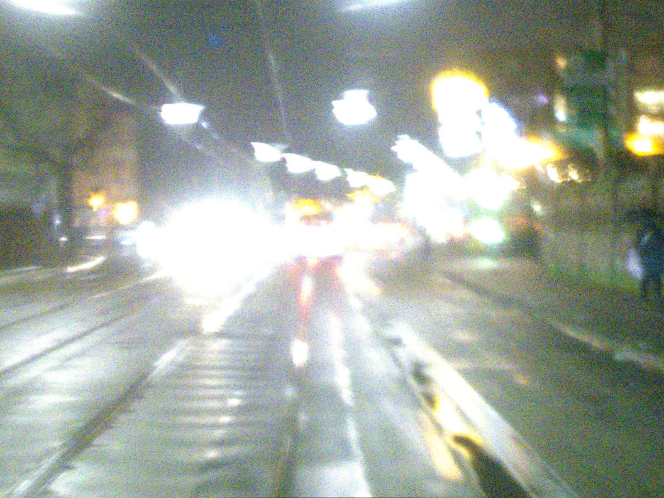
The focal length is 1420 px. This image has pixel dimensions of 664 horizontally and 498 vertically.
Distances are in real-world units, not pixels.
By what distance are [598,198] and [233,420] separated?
915 inches

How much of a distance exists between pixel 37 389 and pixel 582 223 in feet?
81.9

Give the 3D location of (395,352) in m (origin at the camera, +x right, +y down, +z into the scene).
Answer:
(0.79, 1.29, 17.74)

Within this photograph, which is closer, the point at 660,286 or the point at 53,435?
the point at 53,435

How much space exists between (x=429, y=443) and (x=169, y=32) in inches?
1027

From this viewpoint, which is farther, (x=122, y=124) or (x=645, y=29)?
(x=122, y=124)

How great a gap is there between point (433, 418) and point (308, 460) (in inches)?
104

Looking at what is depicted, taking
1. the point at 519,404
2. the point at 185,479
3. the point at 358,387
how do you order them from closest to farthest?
the point at 185,479, the point at 519,404, the point at 358,387

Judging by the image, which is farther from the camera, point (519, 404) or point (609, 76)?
point (609, 76)

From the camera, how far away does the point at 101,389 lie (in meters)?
13.3

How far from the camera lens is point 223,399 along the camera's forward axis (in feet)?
41.5

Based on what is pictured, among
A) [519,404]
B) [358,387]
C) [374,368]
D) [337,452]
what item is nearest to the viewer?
[337,452]

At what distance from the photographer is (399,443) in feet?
34.2

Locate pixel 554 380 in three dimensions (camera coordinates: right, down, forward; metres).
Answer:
(2.35, 1.38, 15.05)

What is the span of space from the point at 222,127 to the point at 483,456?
2652 centimetres

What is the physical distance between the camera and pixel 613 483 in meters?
8.82

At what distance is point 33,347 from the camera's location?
61.5ft

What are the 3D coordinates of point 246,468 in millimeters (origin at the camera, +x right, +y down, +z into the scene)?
(-544, 1393, 9093)

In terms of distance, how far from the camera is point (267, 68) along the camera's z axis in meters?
35.4

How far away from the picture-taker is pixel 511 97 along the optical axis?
58.1 meters

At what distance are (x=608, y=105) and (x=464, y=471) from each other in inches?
955

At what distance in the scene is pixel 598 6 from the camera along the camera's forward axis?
31029 mm

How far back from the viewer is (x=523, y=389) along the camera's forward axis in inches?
561
